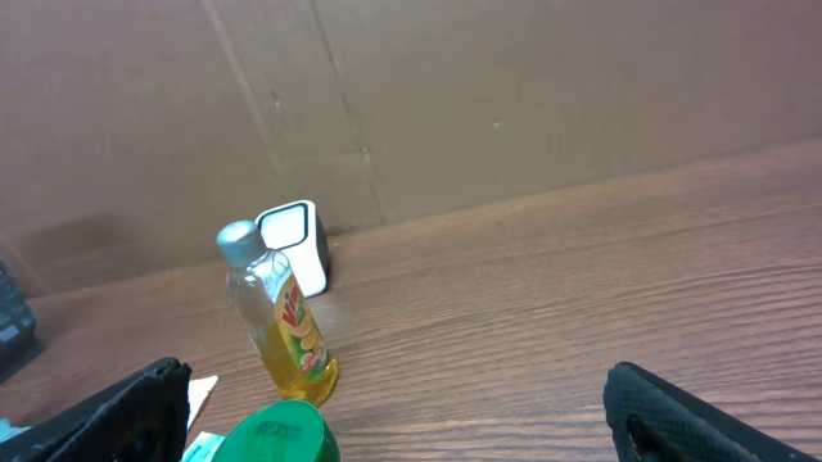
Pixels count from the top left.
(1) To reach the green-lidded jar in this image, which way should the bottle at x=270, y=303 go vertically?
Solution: Down
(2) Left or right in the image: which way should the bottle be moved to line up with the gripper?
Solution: Right
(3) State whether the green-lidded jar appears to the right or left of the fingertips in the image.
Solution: Left
